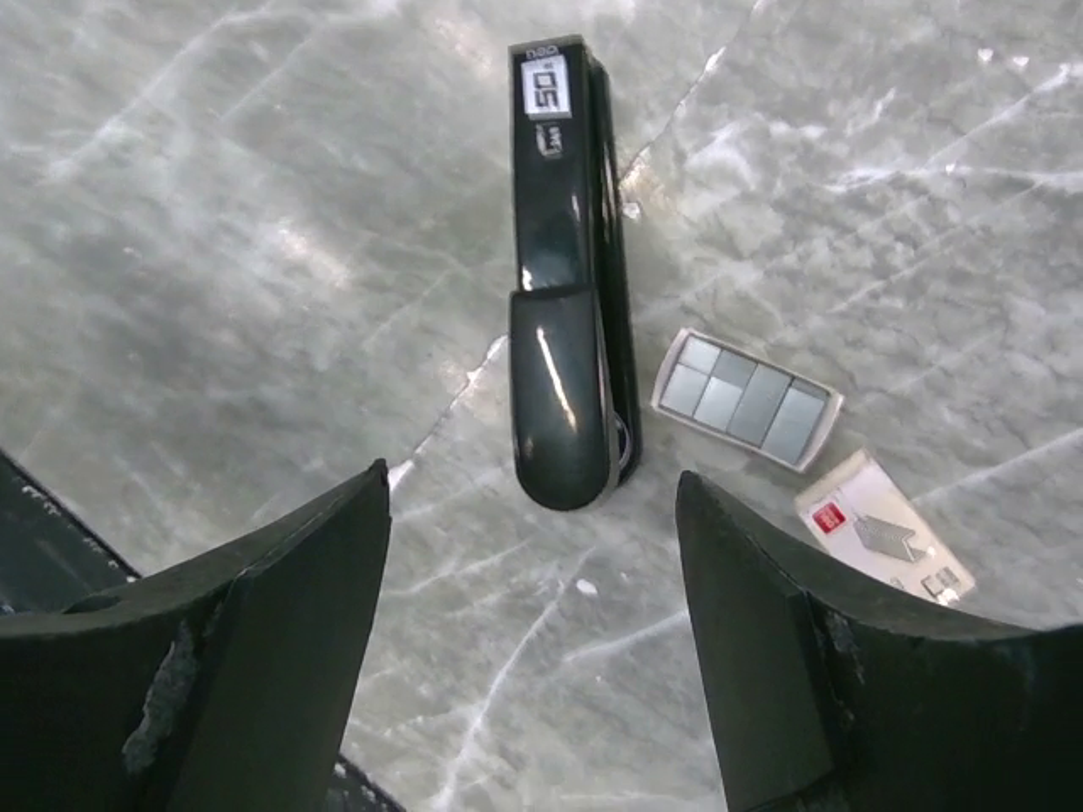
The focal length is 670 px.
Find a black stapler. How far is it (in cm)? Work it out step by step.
Location: (569, 330)
Edge pixels: (548, 40), (582, 506)
Size in pixels = sqrt((582 - 548)^2 + (506 - 40)^2) = 467 px
Actual size ≈ 14.2 cm
Depth = focal length * actual size / size in pixels = 670 * 14.2 / 467 = 20.4 cm
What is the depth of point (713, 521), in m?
0.112
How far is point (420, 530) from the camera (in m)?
0.269
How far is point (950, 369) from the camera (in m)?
0.225
